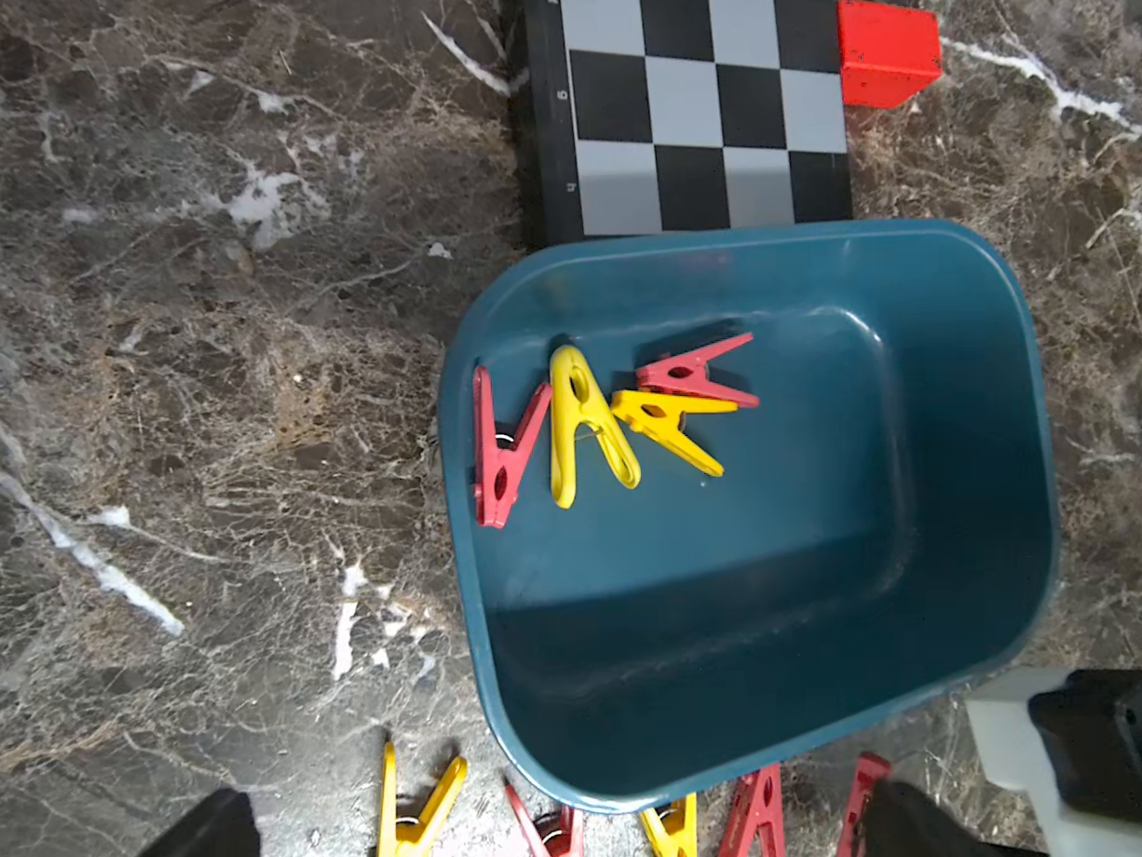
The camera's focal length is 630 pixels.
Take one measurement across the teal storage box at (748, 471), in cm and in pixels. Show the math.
Actual size ~ 16.5 cm
Edge pixels: (713, 233), (791, 755)
Size in pixels = sqrt((791 - 713)**2 + (755 - 233)**2) = 528 px
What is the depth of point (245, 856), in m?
0.09
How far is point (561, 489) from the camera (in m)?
0.25
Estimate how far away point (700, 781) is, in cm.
19.8
